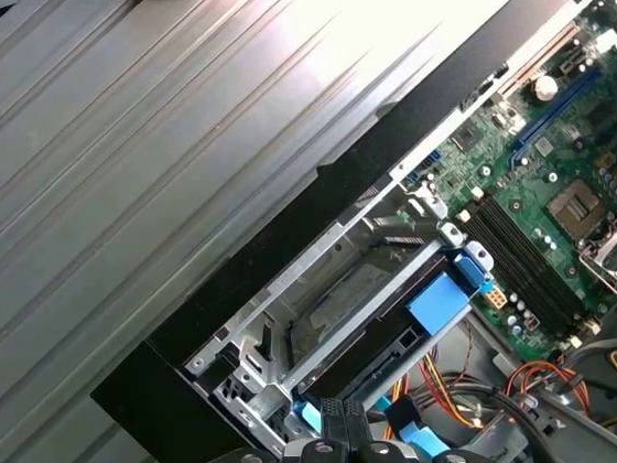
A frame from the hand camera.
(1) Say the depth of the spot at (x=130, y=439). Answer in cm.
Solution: 35.6cm from the camera.
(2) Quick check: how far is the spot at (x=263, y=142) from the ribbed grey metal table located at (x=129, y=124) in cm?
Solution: About 10.9cm apart.
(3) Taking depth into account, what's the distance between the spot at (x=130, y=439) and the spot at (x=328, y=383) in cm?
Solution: Roughly 23.6cm.
